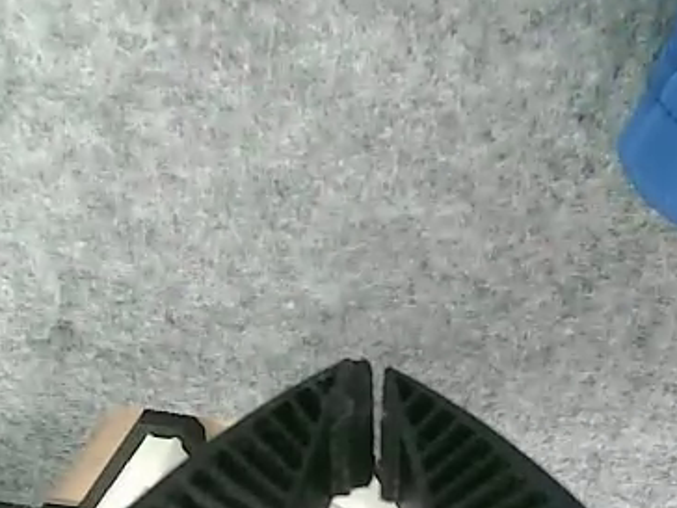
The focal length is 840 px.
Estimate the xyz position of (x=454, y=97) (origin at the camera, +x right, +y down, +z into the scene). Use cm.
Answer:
(2.5, -3.3, 17.7)

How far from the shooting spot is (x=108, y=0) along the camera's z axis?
18.0 cm

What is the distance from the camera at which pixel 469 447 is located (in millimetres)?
111

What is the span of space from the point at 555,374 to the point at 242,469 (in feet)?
0.420

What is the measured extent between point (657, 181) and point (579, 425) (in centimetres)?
9.4

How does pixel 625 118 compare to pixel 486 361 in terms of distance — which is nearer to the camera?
pixel 625 118

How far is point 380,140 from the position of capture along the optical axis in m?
0.186

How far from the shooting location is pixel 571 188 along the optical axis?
0.184m

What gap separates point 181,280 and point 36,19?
69mm

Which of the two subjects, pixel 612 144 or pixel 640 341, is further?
pixel 640 341

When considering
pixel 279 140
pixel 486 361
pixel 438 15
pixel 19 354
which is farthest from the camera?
pixel 19 354

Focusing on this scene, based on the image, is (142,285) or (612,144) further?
(142,285)

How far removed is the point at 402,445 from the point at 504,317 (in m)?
0.097

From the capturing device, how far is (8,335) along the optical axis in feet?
0.792

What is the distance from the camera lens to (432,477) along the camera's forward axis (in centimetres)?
10.7

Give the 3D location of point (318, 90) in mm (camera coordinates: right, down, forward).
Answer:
(-4, -35, 182)

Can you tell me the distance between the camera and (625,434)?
0.222m

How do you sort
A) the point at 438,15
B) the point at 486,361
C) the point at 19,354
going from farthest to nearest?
the point at 19,354
the point at 486,361
the point at 438,15

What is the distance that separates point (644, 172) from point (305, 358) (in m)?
0.108

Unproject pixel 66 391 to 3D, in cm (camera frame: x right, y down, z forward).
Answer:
(-7.7, 3.9, 25.1)

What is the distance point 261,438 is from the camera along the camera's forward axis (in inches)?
4.54

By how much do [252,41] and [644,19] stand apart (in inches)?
3.16

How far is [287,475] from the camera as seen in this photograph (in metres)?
0.108
